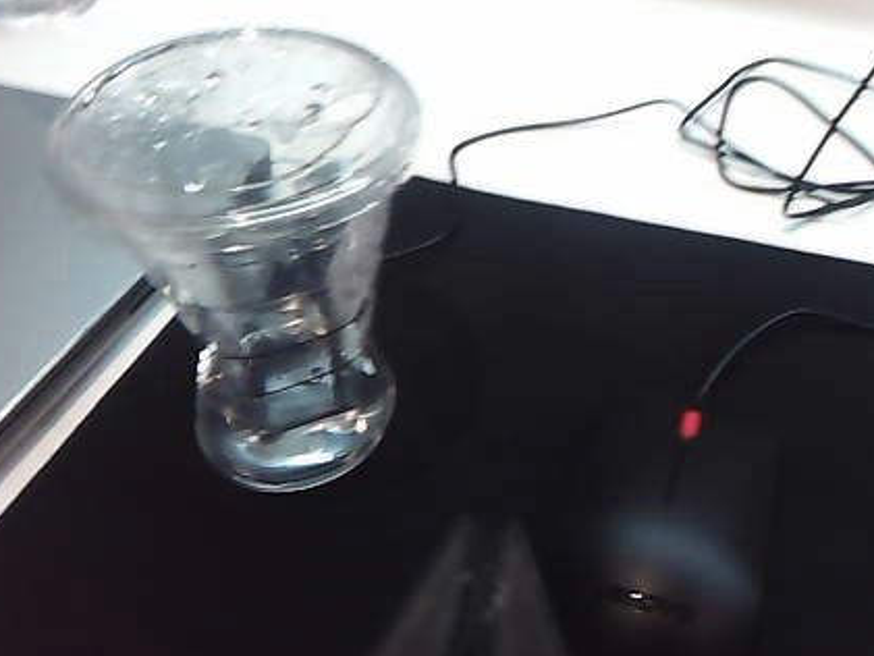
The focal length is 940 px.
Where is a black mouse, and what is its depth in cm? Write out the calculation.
Position in the image: (654, 540)
Edges: (538, 540), (765, 563)
Apparent size = √((765 - 538)² + (563 - 540)²) = 228 px
Physical size ≈ 6.8 cm
Depth = focal length · physical size / apparent size = 940 · 6.8 / 228 = 28.0 cm
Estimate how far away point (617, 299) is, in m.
0.376
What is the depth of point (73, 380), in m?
0.330
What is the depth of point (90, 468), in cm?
30.1
